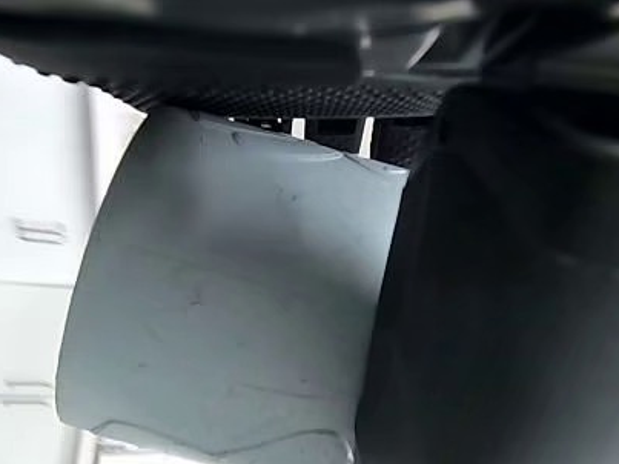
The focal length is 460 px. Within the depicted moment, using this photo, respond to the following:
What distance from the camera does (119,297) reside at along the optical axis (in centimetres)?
7.2

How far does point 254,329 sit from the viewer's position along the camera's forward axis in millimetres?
73

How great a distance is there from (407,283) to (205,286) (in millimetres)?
32

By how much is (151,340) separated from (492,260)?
0.05m

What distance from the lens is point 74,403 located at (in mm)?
73

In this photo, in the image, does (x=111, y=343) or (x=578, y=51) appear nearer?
(x=578, y=51)

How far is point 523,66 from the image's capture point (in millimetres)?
51

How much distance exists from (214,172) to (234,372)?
0.111 feet

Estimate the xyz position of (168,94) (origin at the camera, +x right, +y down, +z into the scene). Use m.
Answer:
(-0.023, -0.022, 0.072)

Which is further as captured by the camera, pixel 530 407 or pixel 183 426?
pixel 183 426

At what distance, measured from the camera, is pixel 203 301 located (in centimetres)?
7.3

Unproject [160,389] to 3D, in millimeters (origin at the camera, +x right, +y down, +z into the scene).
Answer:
(-24, 25, 71)

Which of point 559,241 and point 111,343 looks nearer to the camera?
point 559,241

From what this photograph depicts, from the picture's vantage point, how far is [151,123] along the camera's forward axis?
0.08 m

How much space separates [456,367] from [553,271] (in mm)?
15

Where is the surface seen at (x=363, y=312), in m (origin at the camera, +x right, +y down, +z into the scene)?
(0.009, 0.013, 0.073)

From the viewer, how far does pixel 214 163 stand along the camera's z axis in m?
0.08

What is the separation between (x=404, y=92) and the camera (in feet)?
0.21

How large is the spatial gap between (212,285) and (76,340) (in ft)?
0.08

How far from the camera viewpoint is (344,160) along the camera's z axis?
8.5 cm

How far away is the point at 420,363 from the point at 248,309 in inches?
1.13
